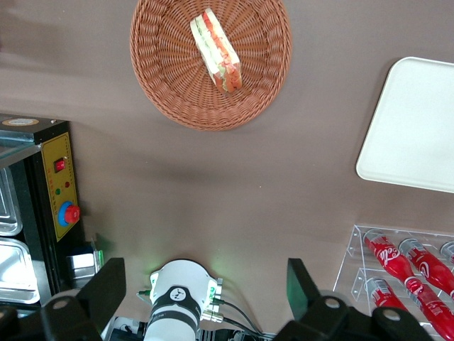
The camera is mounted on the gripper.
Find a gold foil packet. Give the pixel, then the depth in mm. This image doesn't seem to have a gold foil packet in it.
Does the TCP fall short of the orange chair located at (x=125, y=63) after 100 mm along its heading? I can't find the orange chair in this picture.
